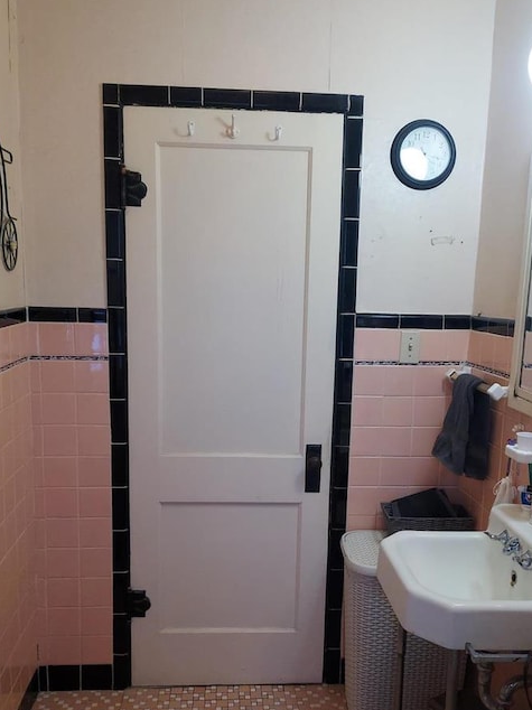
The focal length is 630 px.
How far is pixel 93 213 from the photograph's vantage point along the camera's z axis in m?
2.11

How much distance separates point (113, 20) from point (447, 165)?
1174 millimetres

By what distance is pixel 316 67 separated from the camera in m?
2.11

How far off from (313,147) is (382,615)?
1.55m

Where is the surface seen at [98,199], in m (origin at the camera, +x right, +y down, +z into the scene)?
(-0.55, -0.51, 2.11)

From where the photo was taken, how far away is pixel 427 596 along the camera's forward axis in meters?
1.38

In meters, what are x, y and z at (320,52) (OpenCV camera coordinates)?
(0.18, -0.98, 2.11)

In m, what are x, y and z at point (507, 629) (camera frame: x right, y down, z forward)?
(0.54, 0.62, 1.36)

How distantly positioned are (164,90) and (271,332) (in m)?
0.85

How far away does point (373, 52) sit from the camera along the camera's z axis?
6.95 feet

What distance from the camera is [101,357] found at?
2.14 meters

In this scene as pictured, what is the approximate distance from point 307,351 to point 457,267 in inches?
23.7

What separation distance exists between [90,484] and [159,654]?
27.4 inches

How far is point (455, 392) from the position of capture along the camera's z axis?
6.84 feet

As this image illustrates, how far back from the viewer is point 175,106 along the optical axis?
6.86 feet

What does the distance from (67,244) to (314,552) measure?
4.52 feet

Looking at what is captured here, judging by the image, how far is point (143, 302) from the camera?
7.01 feet

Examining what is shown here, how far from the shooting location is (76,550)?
2.20 metres
